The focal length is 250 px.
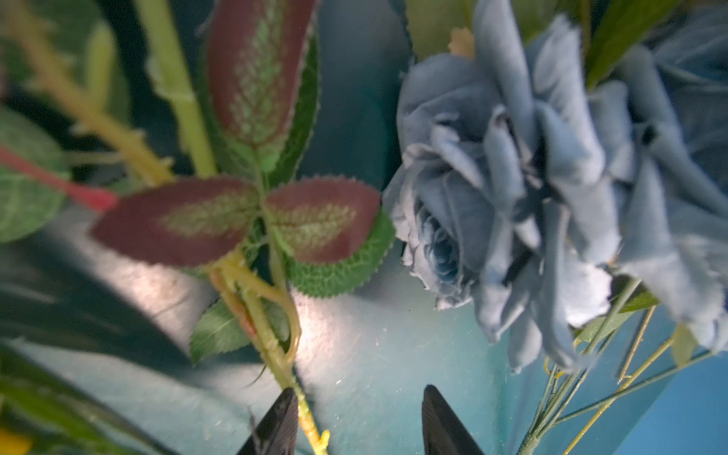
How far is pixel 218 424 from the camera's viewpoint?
0.334ft

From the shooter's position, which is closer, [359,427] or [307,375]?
[307,375]

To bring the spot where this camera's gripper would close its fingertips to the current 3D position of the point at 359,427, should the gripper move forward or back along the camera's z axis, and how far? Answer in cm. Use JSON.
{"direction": "forward", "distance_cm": 4.1}

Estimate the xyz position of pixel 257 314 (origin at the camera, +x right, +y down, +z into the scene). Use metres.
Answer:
(-0.034, 0.022, 0.085)

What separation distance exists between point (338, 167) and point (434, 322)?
89 mm

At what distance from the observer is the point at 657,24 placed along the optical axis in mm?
51

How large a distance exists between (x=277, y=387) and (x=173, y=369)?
0.039 m

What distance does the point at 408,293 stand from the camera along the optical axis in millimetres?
116

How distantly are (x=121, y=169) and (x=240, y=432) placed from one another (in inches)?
4.03

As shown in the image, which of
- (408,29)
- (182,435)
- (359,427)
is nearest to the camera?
(408,29)

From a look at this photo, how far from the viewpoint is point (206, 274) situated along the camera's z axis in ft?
0.256

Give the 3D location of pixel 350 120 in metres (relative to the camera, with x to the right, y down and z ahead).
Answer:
(-0.003, -0.036, 0.080)

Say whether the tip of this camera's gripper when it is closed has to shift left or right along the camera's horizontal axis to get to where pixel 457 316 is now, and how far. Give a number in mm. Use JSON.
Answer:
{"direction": "right", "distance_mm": 52}

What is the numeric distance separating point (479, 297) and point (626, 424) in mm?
538

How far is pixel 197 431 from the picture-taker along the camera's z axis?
99mm

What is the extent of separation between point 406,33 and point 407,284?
8.5 centimetres

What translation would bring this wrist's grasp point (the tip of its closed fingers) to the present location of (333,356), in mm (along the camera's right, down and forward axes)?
(-12, -5, 17)

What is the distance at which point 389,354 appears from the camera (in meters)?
0.126

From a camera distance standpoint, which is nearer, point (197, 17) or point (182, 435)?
point (197, 17)

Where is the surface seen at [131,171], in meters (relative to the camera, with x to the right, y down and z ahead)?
(-0.057, -0.017, 0.064)

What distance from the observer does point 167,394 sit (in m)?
0.089

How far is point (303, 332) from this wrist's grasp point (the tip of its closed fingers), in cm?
2.9

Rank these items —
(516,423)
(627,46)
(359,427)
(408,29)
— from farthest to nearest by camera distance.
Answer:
(516,423)
(359,427)
(408,29)
(627,46)

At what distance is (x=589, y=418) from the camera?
0.289m

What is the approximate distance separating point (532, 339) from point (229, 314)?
0.094 meters

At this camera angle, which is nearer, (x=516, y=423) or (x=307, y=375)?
(x=307, y=375)

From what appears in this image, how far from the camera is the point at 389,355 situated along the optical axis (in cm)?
12.6
